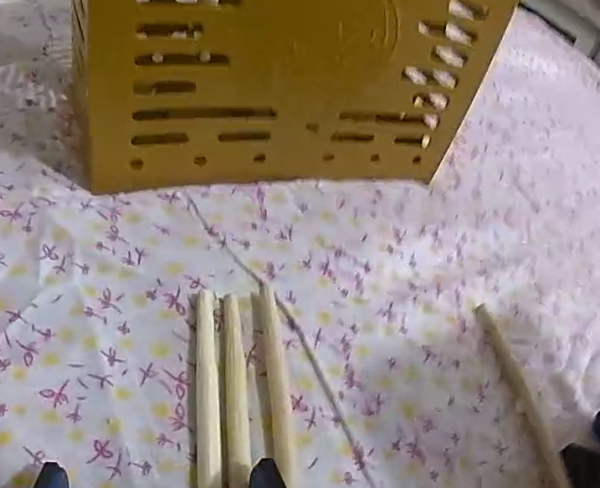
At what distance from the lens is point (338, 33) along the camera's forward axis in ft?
0.532

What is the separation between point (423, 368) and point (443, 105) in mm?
107

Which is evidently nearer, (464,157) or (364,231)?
(364,231)

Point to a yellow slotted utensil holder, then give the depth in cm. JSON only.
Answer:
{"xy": [291, 24], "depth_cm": 15.4}

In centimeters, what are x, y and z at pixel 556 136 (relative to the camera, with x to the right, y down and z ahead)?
(18.8, -8.3, 33.6)

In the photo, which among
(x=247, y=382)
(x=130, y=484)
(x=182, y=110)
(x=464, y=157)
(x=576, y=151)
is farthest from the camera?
(x=576, y=151)

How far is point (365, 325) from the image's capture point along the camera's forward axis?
0.563ft

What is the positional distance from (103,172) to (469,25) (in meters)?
0.145

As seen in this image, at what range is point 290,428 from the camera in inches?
5.32

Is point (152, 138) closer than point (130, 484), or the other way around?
point (130, 484)

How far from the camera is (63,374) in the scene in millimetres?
127

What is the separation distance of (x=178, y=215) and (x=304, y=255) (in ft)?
0.150

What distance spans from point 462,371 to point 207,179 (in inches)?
4.50

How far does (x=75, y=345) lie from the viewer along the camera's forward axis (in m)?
0.134

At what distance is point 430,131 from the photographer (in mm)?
214

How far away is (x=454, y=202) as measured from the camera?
0.769ft

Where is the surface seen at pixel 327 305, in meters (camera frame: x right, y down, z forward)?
(0.009, 0.020, 0.172)

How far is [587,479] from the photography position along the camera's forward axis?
15.0cm
